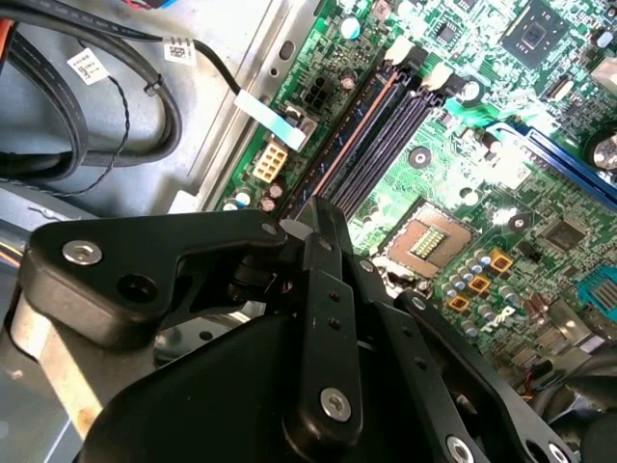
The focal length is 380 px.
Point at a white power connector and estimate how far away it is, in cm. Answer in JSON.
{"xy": [270, 159], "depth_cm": 18.8}
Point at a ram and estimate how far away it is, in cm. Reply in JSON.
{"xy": [352, 129], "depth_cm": 16.4}
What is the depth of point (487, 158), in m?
0.20
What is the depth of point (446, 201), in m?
0.21
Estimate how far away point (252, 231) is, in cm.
10.6
